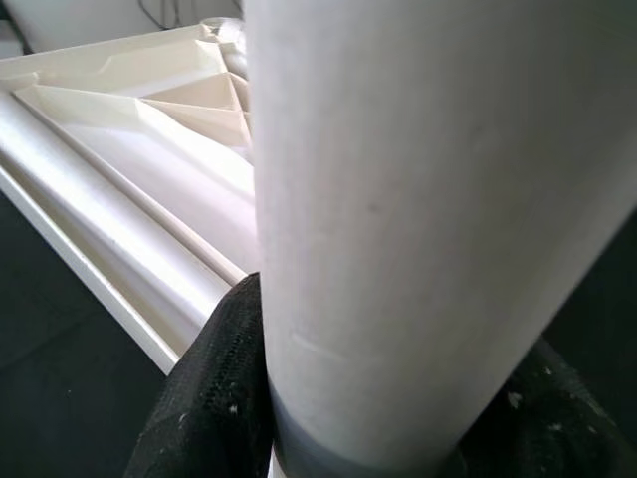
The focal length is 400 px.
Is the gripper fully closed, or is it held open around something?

Held open around something

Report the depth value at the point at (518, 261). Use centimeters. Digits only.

5.0

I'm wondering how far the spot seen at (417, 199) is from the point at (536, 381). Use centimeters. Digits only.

3.8

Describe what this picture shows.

A large white cylindrical object fills much of the close-up view between dark gripper fingers, with a white structure with raised edges and angled panels behind it on a dark surface.

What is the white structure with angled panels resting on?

A dark surface

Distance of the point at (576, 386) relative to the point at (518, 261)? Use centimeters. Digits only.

2.8

